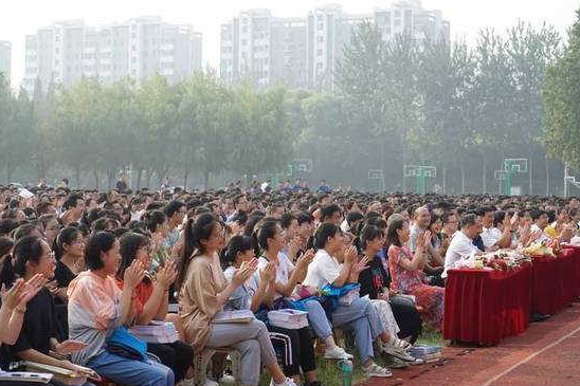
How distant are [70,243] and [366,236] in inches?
145

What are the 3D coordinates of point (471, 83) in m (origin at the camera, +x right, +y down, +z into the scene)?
(12.35, -7.49, 77.76)

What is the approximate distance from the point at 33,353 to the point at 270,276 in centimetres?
260

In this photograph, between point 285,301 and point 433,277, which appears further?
point 433,277

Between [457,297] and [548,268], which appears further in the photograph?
[548,268]

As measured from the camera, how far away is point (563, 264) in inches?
668

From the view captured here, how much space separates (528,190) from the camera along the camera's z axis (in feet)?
228

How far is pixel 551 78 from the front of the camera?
49605 mm

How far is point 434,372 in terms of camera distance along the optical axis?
35.6 ft

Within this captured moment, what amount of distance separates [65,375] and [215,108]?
180 feet

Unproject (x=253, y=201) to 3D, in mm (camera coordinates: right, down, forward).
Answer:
(-710, 164, 22275)

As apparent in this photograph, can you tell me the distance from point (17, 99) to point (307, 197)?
42126mm

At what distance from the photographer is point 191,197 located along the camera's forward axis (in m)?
22.0

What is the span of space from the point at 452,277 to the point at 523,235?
4.72 metres

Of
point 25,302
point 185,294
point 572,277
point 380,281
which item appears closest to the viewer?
point 25,302

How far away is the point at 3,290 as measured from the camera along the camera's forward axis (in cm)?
685

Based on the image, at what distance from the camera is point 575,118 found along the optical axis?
47.2m

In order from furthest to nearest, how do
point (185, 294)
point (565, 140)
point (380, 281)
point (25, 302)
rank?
point (565, 140) > point (380, 281) > point (185, 294) > point (25, 302)

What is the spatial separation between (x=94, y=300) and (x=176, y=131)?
52483 millimetres

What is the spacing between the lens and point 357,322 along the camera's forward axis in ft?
34.9

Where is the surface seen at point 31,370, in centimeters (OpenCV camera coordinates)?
(-159, 109, 705)

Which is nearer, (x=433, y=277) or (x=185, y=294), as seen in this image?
(x=185, y=294)

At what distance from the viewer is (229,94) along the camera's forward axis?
63207 mm
